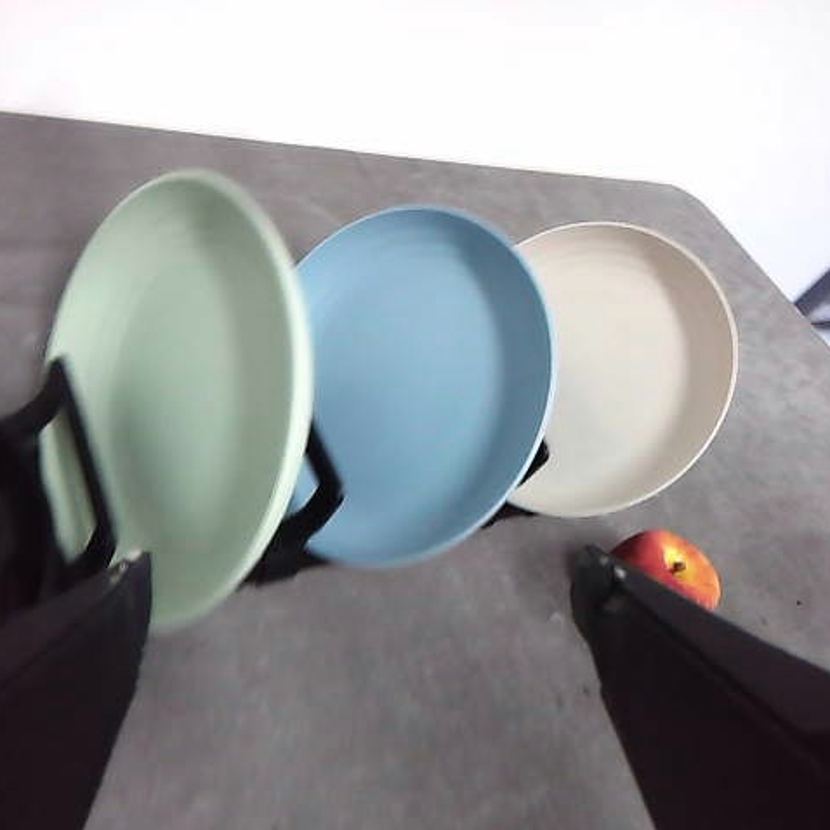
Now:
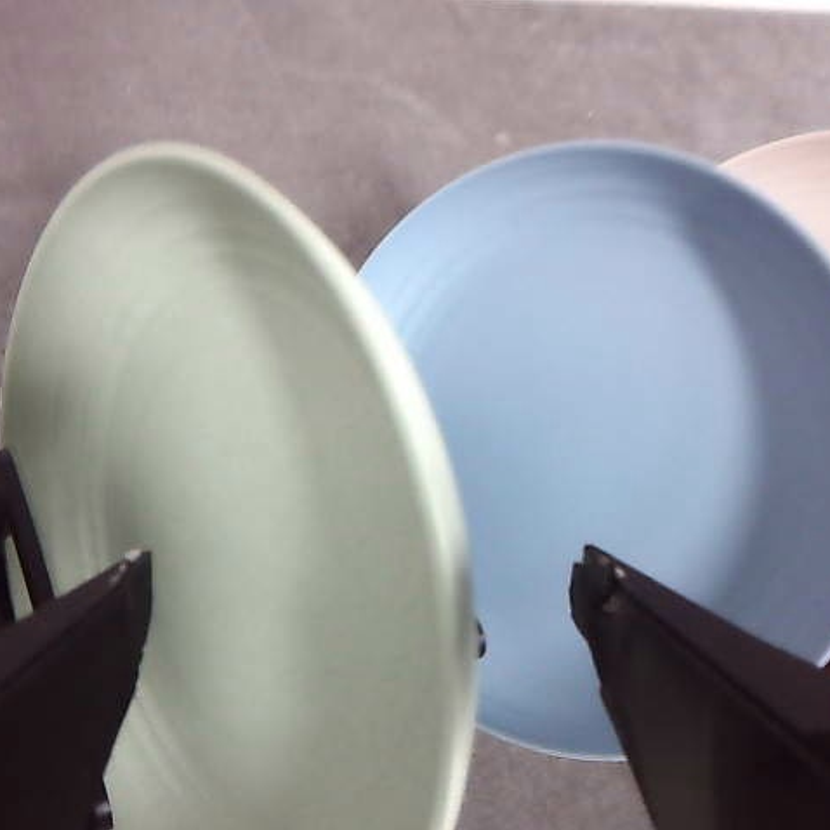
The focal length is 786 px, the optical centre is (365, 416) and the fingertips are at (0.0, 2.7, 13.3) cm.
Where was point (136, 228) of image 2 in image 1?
[147, 231]
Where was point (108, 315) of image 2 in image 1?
[123, 288]
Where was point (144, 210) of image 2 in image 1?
[160, 221]
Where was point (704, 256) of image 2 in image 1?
[476, 273]
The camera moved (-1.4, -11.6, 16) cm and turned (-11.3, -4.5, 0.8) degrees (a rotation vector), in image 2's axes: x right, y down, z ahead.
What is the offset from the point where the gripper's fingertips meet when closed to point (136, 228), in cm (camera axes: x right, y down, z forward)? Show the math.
Match in image 1: (147, 231)
Lens distortion: small
Corrected for the turn = (147, 231) rotated by (11.3, 4.5, -0.8) degrees = (196, 65)
Disparity in y = 65 − 228 = -163 px
Pixels from centre = 65 − 416 = -351 px
Depth = (focal length × move down − pixels from centre × move ahead) / disparity = (786 × (-11.6) − (-351) × 16) / (-163) = (-9117.6 − (-5616)) / (-163) = -3501.6 / (-163) = 21.5 cm
Right of the camera = (x − centre x) × depth / focal length = (136 − 365) × 21.5 / 786 = -6.3 cm
Down from the camera = (y − centre y) × depth / focal length = (228 − 416) × 21.5 / 786 = -5.1 cm
From the fingertips = (right, down, depth) − fingertips = (-6.3, -5.1, 21.5) − (0.0, 2.7, 13.3) = (-6.3, -7.8, 8.2) cm
Is that point where the fingertips would close? no
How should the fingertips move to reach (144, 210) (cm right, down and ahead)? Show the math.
Match in image 1: (160, 221)
Lens distortion: small
Corrected for the turn = (160, 221) rotated by (11.3, 4.5, -0.8) degrees = (209, 54)
Disparity in y = 54 − 210 = -156 px
Pixels from centre = 54 − 416 = -362 px
Depth = (focal length × move down − pixels from centre × move ahead) / disparity = (786 × (-11.6) − (-362) × 16) / (-156) = (-9117.6 − (-5792)) / (-156) = -3325.6 / (-156) = 21.3 cm
Right of the camera = (x − centre x) × depth / focal length = (144 − 365) × 21.3 / 786 = -6.0 cm
Down from the camera = (y − centre y) × depth / focal length = (210 − 416) × 21.3 / 786 = -5.6 cm
From the fingertips = (right, down, depth) − fingertips = (-6.0, -5.6, 21.3) − (0.0, 2.7, 13.3) = (-6.0, -8.3, 8.0) cm
Is that point where the fingertips would close? no
